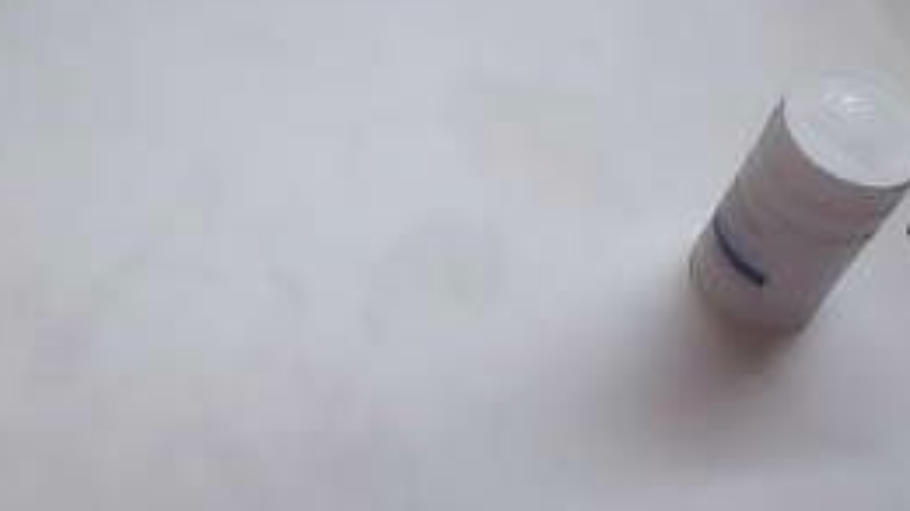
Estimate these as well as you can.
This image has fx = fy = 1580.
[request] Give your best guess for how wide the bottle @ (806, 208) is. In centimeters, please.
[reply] It's about 3.2 cm across.
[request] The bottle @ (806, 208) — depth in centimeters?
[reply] Close to 33.9 cm.
